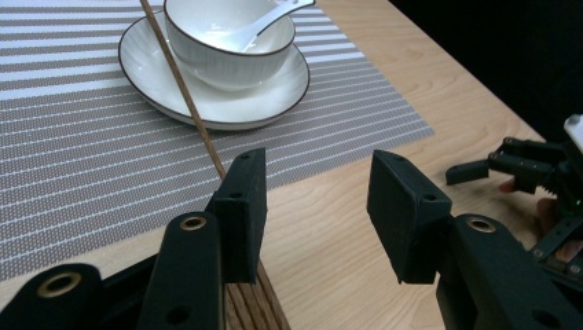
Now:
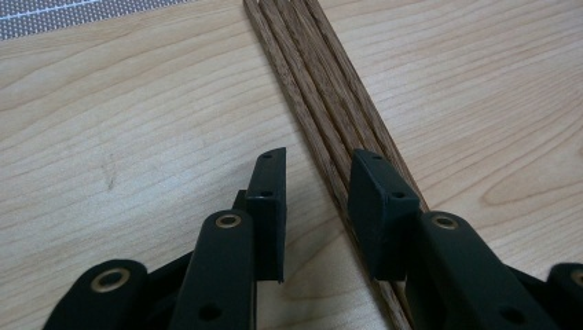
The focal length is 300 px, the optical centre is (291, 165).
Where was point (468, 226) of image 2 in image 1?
on the gripper
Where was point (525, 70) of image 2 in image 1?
[380, 263]
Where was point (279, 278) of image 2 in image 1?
on the gripper
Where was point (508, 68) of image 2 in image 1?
[369, 262]
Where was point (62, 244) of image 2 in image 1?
out of view
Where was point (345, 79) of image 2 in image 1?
[264, 290]
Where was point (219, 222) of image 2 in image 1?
on the gripper
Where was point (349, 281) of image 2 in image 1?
out of view
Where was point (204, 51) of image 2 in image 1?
hidden
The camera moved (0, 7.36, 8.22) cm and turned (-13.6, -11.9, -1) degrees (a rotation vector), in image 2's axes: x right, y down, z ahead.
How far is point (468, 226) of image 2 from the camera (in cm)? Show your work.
Match in image 1: it moves with the camera, so can't triangulate
Estimated depth: about 7.0 cm
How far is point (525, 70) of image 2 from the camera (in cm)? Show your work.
Match in image 1: (380, 263)
Lens distortion: small
Without the rotation = (380, 263) rotated by (13.6, 11.9, 1) degrees = (446, 195)
Shift in y = 195 - 70 = 125 px
Pixels from centre = 195 - 165 = 30 px
Depth = (focal length * move down - pixels from centre * move ahead) / shift = (300 * 7.36 - 30 * 8.22) / 125 = (2208 - 246.6) / 125 = 1961.4 / 125 = 15.7 cm
